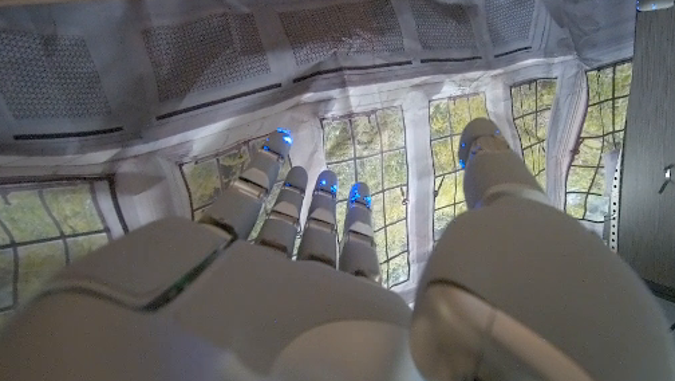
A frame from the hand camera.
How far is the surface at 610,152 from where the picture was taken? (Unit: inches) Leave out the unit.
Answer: 30.7
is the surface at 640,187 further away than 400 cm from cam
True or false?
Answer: false
